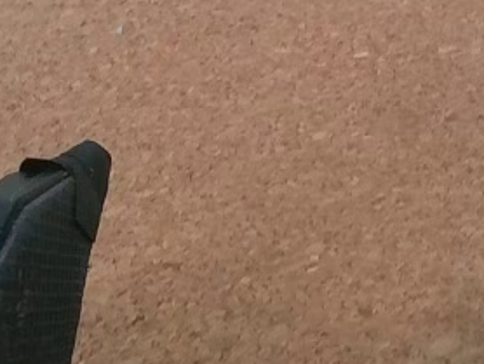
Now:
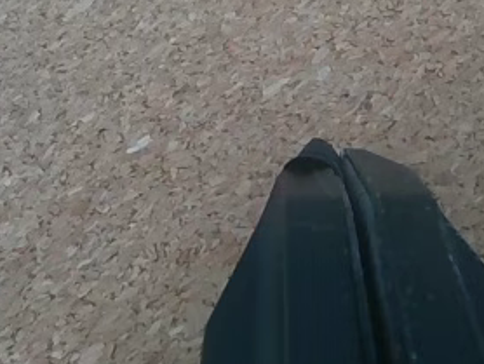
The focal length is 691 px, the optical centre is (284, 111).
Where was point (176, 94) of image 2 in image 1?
[387, 37]
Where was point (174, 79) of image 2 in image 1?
[388, 30]
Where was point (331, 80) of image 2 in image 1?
[479, 55]
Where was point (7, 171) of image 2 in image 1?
[283, 46]
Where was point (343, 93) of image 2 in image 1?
out of view
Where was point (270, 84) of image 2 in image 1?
[443, 47]
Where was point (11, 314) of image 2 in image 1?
[277, 108]
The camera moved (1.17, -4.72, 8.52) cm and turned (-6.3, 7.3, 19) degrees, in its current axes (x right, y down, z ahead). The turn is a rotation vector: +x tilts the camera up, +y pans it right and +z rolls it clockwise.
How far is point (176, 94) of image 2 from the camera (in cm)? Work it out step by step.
Same point in image 1: (387, 37)
Lens distortion: small
Without the rotation = (387, 37) rotated by (6.3, -7.3, -19) degrees = (258, -54)
Parallax in y = -54 - 94 = -148 px
Pixels from centre = -54 - 111 = -165 px
Depth = (focal length * move down - pixels from centre * move ahead) / parallax = (691 * (-4.72) - (-165) * 8.52) / (-148) = (-3261.52 - (-1405.8)) / (-148) = -1855.72 / (-148) = 12.5 cm
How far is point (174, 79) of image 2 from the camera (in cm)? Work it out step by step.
Same point in image 1: (388, 30)
Lens distortion: small
Without the rotation = (388, 30) rotated by (6.3, -7.3, -19) degrees = (257, -62)
Parallax in y = -62 - 79 = -141 px
Pixels from centre = -62 - 111 = -173 px
Depth = (focal length * move down - pixels from centre * move ahead) / parallax = (691 * (-4.72) - (-173) * 8.52) / (-141) = (-3261.52 - (-1473.96)) / (-141) = -1787.56 / (-141) = 12.7 cm
